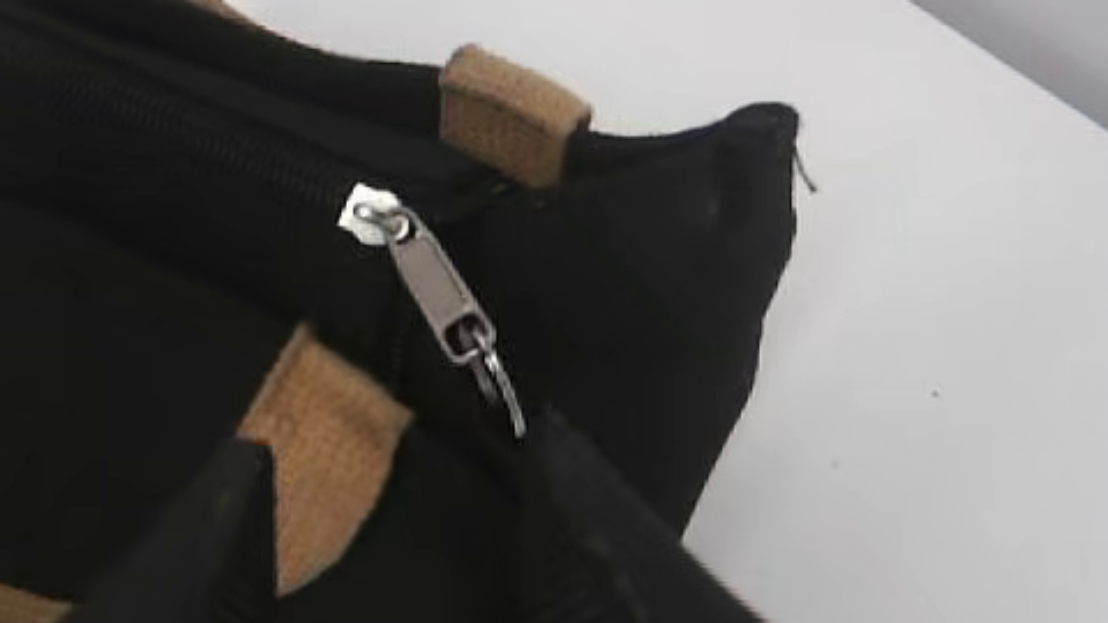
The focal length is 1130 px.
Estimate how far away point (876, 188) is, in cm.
38.0
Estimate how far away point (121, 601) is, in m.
0.085
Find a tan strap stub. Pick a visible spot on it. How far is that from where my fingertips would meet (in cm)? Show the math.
Where the fingertips would meet: pixel (398, 530), depth ≈ 12.1 cm
Tan strap stub: pixel (504, 114), depth ≈ 17.4 cm
Ahead = object depth − fingertip depth = 17.4 − 12.1 = 5.3 cm
Right of the fingertips ≈ 1.6 cm
Down from the fingertips ≈ -5.3 cm
Distance = √(ahead² + right² + down²) = √(5.3² + 1.6² + (-5.3)²) = 7.7 cm
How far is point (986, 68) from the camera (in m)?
0.396
